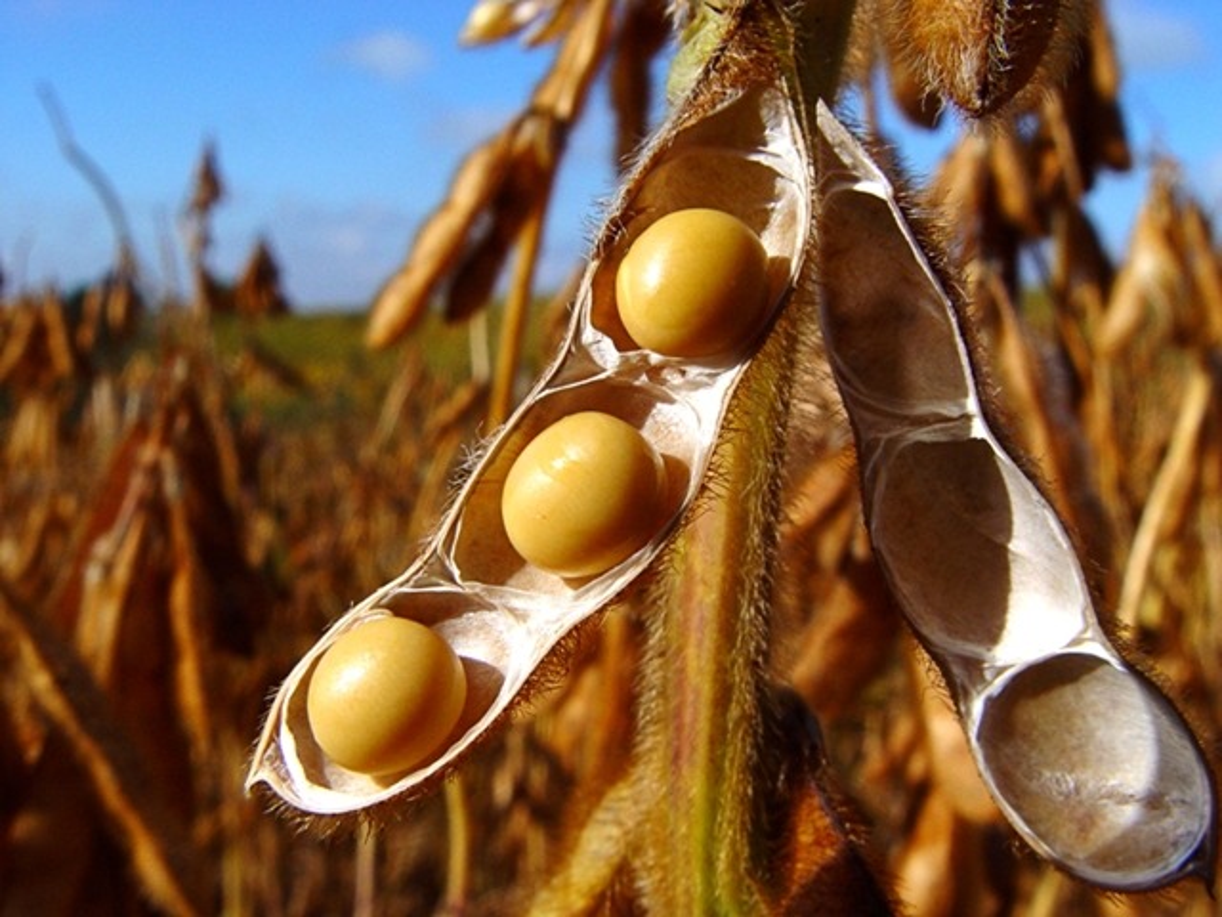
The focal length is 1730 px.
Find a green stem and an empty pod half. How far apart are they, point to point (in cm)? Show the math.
Green stem: pixel (716, 660), depth ≈ 8.6 cm
Empty pod half: pixel (995, 562), depth ≈ 8.6 cm
Gap in the image plane ≈ 1.5 cm
Depth gap = 8.6 − 8.6 = 0.0 cm
Straight-line distance = √(gap in the image plane² + depth gap²) = √(1.5² + 0.0²) = 1.5 cm
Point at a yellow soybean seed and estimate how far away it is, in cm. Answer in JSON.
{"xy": [583, 495], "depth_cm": 8.2}
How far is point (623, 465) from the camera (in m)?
0.082
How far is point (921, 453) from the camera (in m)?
0.088
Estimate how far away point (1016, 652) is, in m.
0.085
